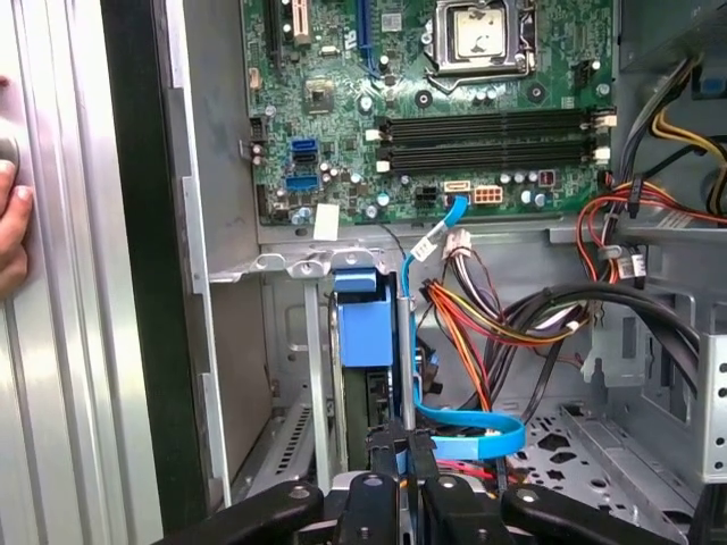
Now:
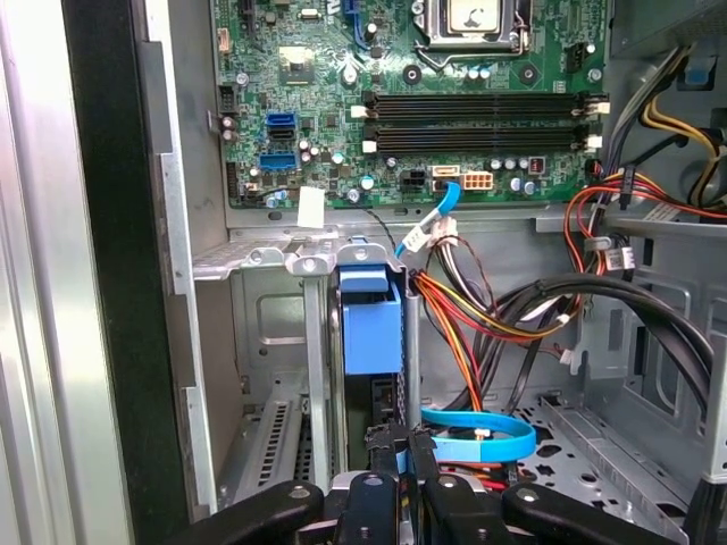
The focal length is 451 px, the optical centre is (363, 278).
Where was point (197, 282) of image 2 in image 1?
[212, 283]
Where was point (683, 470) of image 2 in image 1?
[697, 479]
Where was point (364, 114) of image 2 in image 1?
[377, 136]
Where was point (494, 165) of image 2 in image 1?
[504, 179]
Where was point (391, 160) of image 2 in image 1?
[404, 178]
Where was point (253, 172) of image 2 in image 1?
[280, 192]
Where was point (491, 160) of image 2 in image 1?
[500, 175]
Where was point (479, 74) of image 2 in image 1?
[487, 95]
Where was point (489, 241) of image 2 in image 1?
[504, 252]
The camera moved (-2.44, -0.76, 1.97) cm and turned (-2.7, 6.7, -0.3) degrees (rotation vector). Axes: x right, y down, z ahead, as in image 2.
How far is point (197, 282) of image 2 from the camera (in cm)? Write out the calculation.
Same point in image 1: (212, 283)
Lens distortion: small
Corrected for the turn = (212, 283) rotated by (2.7, -6.7, 0.3) degrees = (151, 260)
Shift in x = 151 − 197 = -46 px
Pixels from centre = 151 − 363 = -212 px
Depth = (focal length × move right − pixels from centre × move ahead) / shift = (451 × (-2.44) − (-212) × 1.97) / (-46) = (-1100.44 − (-417.64)) / (-46) = -682.8 / (-46) = 14.8 cm
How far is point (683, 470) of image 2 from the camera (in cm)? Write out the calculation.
Same point in image 1: (697, 479)
Lens distortion: small
Corrected for the turn = (697, 479) rotated by (2.7, -6.7, 0.3) degrees = (615, 442)
Shift in x = 615 − 683 = -68 px
Pixels from centre = 615 − 363 = 252 px
Depth = (focal length × move right − pixels from centre × move ahead) / shift = (451 × (-2.44) − 252 × 1.97) / (-68) = (-1100.44 − 496.44) / (-68) = -1596.88 / (-68) = 23.5 cm
